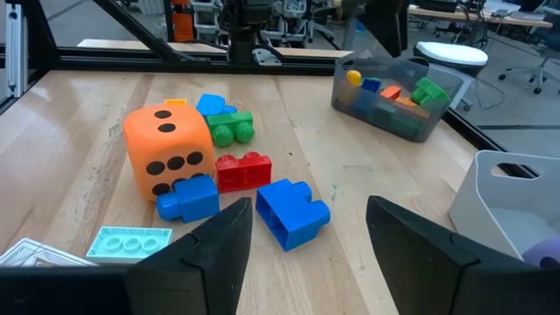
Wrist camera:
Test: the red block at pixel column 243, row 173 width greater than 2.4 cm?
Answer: Yes.
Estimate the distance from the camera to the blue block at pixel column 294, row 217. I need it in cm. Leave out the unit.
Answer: 27.2
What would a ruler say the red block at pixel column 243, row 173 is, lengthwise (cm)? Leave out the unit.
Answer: 6.2
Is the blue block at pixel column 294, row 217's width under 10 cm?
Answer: Yes.
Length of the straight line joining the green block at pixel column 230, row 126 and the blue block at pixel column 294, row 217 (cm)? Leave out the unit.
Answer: 18.0
